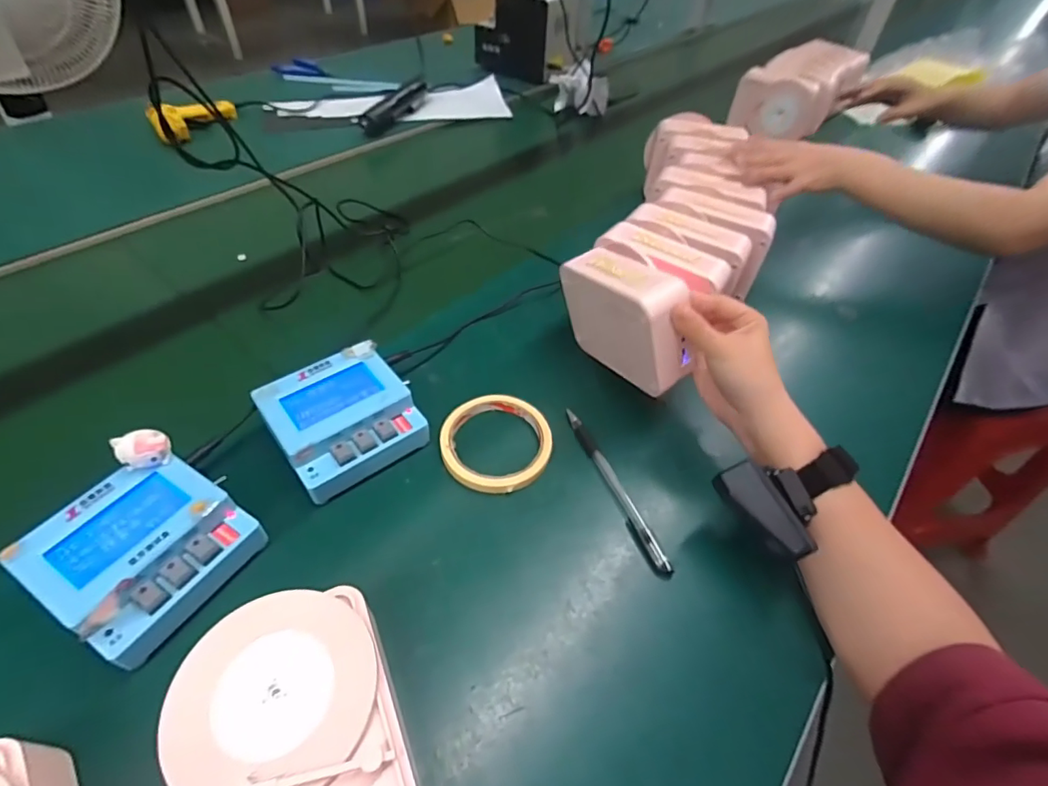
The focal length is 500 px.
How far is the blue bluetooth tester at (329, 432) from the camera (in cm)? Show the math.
Edge pixels: (284, 453), (406, 382)
Real size ≈ 11.3 cm
Size in the image = sqrt((406 - 284)^2 + (453 - 382)^2) = 141 px
Distance from the camera = focal length * real size / size in the image = 500 * 11.3 / 141 = 40.1 cm
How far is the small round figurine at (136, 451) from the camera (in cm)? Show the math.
Edge pixels: (113, 454), (171, 443)
Real size ≈ 3.9 cm
Size in the image = sqrt((171 - 113)^2 + (454 - 443)^2) = 59 px
Distance from the camera = focal length * real size / size in the image = 500 * 3.9 / 59 = 33.1 cm
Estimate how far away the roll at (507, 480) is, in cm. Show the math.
Edge pixels: (439, 444), (553, 444)
Real size ≈ 9.5 cm
Size in the image = 553 - 439 = 114 px
Distance from the camera = focal length * real size / size in the image = 500 * 9.5 / 114 = 41.7 cm
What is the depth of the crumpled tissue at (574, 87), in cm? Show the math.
Edge pixels: (548, 81), (608, 81)
Real size ≈ 11.5 cm
Size in the image = 608 - 548 = 60 px
Distance from the camera = focal length * real size / size in the image = 500 * 11.5 / 60 = 95.8 cm
